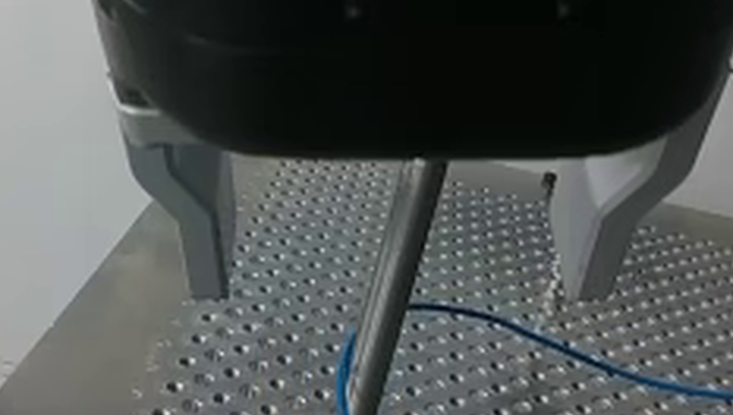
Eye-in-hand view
The camera's distance to the point at (11, 243) comes out to 133.8 cm.
Out of the point at (73, 83) and the slim upright metal post seen at (369, 356), the one further from the camera is the point at (73, 83).
The point at (108, 262) and the point at (11, 243) sit about 94.4 cm from each other.
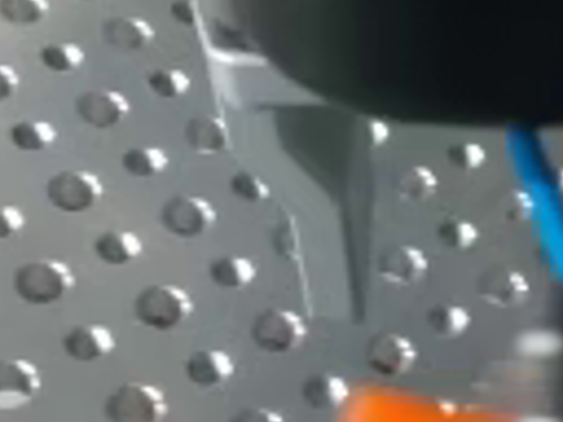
The camera's distance to the point at (450, 226) comes out to 25.8 cm.
The point at (6, 112) and the point at (235, 415) sit about 7.4 cm from each other.
